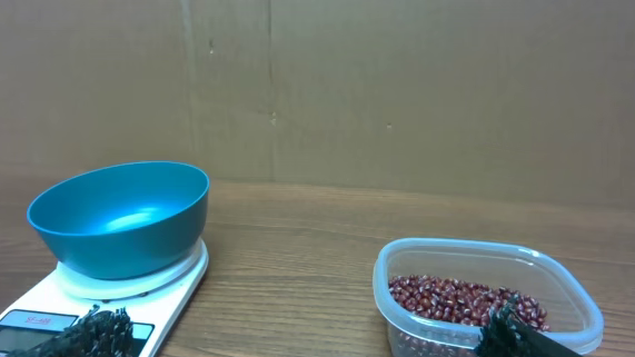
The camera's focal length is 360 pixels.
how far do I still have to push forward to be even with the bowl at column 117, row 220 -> About 11.8 inches.
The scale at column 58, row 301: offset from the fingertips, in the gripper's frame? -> 9.2 inches to the left, 6.1 inches down and 7.5 inches forward.
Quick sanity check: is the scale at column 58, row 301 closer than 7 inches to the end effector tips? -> nope
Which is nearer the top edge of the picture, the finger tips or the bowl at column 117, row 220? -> The bowl at column 117, row 220.
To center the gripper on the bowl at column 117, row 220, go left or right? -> Left!
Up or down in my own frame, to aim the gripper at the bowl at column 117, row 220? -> Down.
